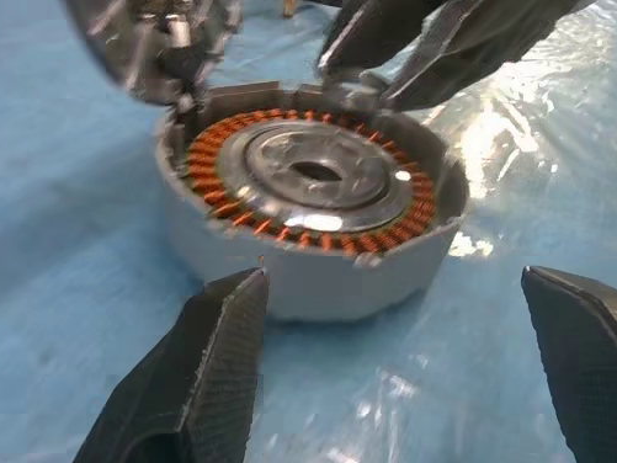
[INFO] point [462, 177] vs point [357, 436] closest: point [357, 436]
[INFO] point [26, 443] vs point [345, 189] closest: point [26, 443]
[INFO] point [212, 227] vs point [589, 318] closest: point [589, 318]
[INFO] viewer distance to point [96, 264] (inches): 5.7
